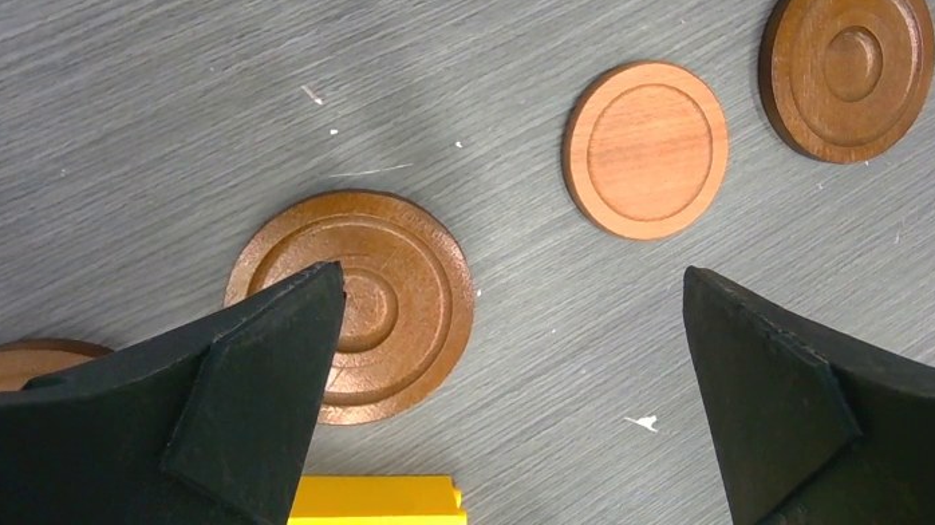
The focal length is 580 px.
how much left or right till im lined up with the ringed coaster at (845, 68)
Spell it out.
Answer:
Seven inches to the right.
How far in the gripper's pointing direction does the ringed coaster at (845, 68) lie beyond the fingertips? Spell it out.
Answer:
Seven inches.
